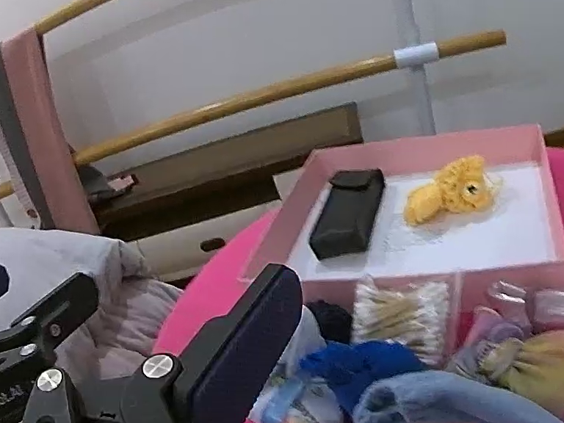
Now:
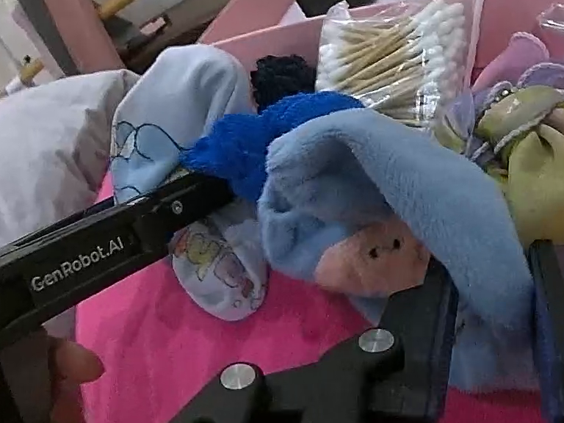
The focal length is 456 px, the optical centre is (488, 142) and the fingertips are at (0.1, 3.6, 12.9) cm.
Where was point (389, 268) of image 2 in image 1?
out of view
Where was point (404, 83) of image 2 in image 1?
[415, 332]
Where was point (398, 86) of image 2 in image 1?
[412, 334]
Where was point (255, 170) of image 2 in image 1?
[352, 382]
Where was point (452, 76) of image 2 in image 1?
[443, 330]
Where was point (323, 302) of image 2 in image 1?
out of view
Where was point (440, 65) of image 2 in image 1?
[436, 324]
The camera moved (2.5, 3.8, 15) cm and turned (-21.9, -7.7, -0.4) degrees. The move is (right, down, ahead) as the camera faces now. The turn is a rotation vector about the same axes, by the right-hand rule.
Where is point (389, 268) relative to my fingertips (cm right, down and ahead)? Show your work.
Match in image 1: out of view, so can't triangulate
Depth ≈ 11.4 cm
Right of the camera ≈ -2.6 cm
Down from the camera ≈ 3.3 cm
From the fingertips = (right, down, depth) - fingertips = (-2.6, 3.3, 11.4) - (0.1, 3.6, 12.9) = (-2.7, -0.3, -1.5) cm
Between the fingers? maybe
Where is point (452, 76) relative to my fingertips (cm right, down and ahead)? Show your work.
Match in image 1: (443, 330)
Lens distortion: too large to triangulate
Depth ≈ 19.2 cm
Right of the camera = (x - centre x) * depth / focal length = (452 - 488) * 19.2 / 456 = -1.5 cm
Down from the camera = (y - centre y) * depth / focal length = (76 - 142) * 19.2 / 456 = -2.8 cm
From the fingertips = (right, down, depth) - fingertips = (-1.5, -2.8, 19.2) - (0.1, 3.6, 12.9) = (-1.6, -6.4, 6.3) cm
Between the fingers? no
